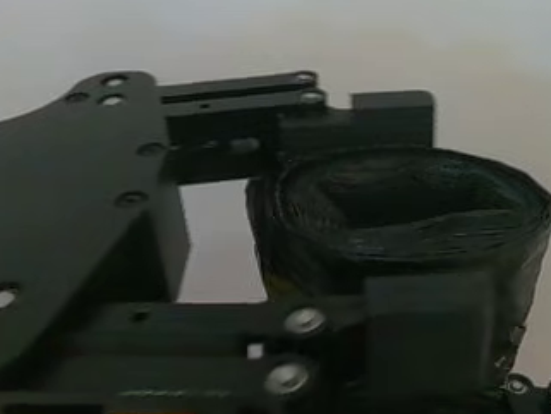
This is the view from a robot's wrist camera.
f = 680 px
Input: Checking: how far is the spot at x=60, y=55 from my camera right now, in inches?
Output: 12.4
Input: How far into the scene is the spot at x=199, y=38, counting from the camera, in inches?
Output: 10.4
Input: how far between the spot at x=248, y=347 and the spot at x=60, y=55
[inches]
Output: 10.1
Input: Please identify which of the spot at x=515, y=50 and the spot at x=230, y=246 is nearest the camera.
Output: spot at x=515, y=50
